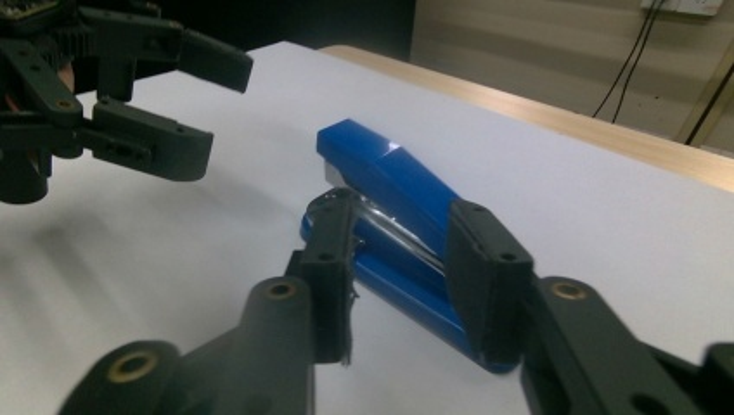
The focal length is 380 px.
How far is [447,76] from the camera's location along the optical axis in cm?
46.8

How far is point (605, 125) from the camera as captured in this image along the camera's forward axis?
0.366 meters

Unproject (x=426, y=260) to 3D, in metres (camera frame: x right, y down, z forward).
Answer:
(0.028, 0.025, 0.175)

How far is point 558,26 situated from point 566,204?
121.3 cm

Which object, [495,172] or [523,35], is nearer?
[495,172]

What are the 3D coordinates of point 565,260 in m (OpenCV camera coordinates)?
(0.106, 0.029, 0.201)

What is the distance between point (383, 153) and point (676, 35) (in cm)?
130.0

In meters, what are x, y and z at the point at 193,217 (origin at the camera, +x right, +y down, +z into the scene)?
(-0.108, 0.006, 0.233)

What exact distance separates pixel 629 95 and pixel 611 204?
1.215 metres

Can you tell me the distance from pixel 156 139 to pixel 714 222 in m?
0.298

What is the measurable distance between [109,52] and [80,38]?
0.014 meters

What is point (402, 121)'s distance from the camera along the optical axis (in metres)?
0.329

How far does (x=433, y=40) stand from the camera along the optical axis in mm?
1482

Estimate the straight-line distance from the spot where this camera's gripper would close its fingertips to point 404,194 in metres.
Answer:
0.057

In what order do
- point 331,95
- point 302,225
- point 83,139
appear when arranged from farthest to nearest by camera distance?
1. point 331,95
2. point 302,225
3. point 83,139

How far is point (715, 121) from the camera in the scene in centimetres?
108.6

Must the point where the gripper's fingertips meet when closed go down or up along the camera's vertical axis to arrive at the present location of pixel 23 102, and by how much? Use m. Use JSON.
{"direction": "up", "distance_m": 0.044}

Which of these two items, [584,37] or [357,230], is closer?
[357,230]

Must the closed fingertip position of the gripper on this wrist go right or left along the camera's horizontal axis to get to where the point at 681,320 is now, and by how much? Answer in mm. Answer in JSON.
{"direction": "right", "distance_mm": 135}

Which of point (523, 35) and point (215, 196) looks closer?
point (215, 196)

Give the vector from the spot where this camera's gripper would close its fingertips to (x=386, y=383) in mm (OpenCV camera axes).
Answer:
(-1, 64, 38)

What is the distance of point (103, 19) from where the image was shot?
0.179 meters

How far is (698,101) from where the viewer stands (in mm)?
1086

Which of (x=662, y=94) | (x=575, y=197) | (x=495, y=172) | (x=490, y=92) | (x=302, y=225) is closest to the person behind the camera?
(x=302, y=225)

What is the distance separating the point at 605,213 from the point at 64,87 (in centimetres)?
27.6

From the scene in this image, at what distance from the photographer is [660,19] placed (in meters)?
1.048

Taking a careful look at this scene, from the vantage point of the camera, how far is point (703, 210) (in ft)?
0.756
